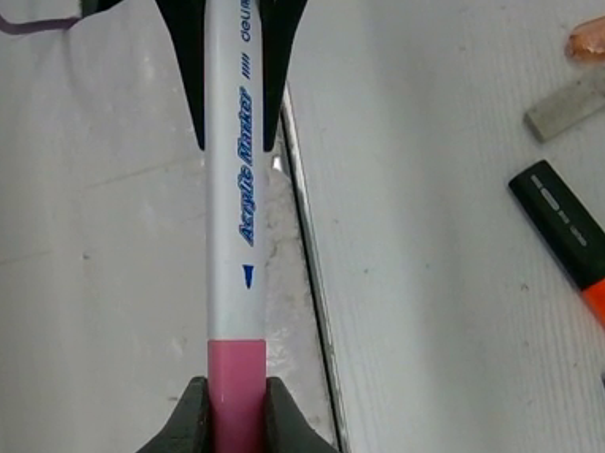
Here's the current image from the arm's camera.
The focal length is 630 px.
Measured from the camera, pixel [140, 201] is 16.3in away.
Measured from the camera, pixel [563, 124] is 14.4in away.
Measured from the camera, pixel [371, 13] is 16.0in away.
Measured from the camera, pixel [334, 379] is 14.8in away.
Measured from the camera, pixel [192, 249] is 15.8in away.
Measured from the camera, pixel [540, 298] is 14.3in away.
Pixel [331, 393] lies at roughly 14.8in from the camera.
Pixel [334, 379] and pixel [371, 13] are 8.9in apart.
